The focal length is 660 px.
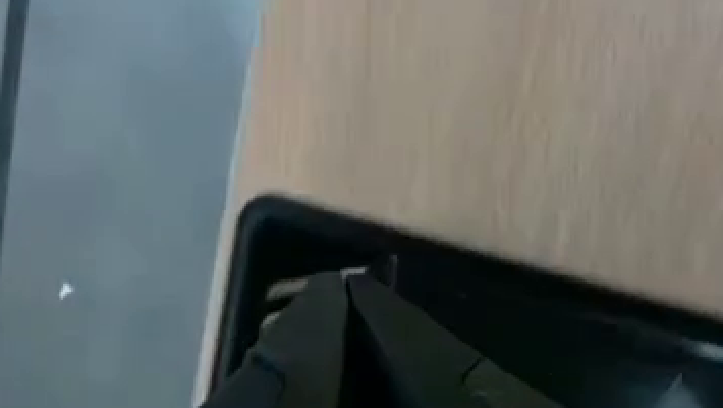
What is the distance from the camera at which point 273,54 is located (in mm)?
197

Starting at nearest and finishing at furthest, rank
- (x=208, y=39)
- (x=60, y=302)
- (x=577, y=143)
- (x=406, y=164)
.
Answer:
(x=577, y=143) → (x=406, y=164) → (x=208, y=39) → (x=60, y=302)

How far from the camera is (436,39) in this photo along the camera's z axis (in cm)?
17.3

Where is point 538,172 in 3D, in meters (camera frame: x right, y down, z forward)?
(0.042, -0.008, 0.164)

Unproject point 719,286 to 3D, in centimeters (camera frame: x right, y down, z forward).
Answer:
(7.7, 1.8, 15.0)

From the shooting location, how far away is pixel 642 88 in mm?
152

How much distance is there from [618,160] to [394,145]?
5.6 cm

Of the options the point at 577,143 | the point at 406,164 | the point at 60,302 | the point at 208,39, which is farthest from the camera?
the point at 60,302

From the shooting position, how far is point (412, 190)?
0.180m

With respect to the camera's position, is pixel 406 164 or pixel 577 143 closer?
pixel 577 143

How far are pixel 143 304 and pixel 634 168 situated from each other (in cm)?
144.6

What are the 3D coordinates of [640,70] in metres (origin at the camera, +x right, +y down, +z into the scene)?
(0.061, -0.030, 0.152)

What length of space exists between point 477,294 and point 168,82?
1.327m

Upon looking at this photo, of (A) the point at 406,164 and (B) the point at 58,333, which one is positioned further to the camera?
(B) the point at 58,333

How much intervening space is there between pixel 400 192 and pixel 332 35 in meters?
0.049

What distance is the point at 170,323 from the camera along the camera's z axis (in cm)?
143.8

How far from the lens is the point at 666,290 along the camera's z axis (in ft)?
0.508

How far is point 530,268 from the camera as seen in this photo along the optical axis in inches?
6.59

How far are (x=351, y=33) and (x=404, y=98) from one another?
0.025 metres

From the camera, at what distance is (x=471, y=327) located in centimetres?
17.5

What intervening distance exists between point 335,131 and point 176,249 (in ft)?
4.253

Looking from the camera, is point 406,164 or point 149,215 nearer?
point 406,164

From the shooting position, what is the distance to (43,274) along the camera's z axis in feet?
5.193
